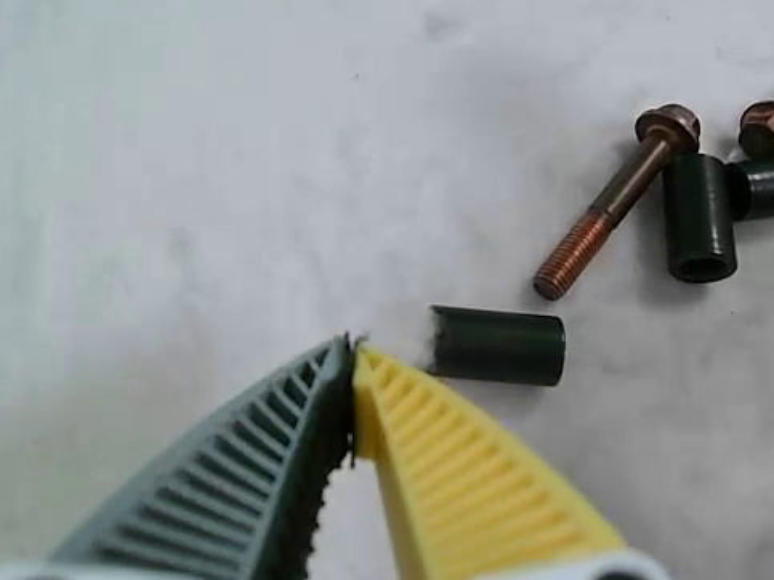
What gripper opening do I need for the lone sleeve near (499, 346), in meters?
0.017 m
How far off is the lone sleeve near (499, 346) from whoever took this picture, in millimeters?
177 mm
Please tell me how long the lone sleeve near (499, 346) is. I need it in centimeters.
3.3 cm
